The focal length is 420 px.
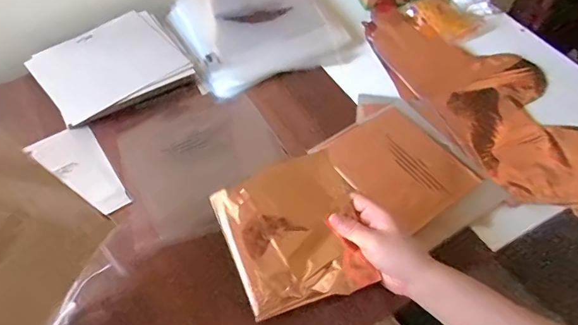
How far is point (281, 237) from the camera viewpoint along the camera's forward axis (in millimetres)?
446

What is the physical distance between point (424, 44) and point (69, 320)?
67.2 cm

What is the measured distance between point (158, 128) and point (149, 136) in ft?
0.060

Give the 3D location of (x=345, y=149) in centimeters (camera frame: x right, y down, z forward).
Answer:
(7.6, -1.7, 59.2)

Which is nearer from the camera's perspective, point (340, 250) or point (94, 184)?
point (340, 250)

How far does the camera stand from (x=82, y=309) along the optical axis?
1.417ft

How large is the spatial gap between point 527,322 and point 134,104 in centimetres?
55.8

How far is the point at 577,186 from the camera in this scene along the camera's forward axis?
0.575 meters

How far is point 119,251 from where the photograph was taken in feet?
1.582

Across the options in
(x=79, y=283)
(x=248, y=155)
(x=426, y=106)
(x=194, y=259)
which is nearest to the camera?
(x=79, y=283)

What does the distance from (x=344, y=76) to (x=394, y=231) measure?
0.328m

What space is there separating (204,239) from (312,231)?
143 mm

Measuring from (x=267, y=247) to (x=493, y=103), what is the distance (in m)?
0.425

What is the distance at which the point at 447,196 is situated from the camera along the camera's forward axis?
55.3 centimetres

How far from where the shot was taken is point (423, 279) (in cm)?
41.9

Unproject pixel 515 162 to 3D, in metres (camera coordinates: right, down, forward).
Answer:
(0.296, 0.002, 0.588)

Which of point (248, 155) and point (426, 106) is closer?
point (248, 155)

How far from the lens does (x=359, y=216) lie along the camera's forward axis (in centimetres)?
46.6

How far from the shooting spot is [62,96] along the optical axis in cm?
59.6

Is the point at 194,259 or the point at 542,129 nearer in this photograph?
the point at 194,259

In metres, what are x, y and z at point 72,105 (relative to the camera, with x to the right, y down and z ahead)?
(-0.313, -0.083, 0.592)

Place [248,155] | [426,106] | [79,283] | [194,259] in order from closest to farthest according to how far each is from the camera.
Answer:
[79,283] < [194,259] < [248,155] < [426,106]

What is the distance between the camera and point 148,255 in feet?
1.597
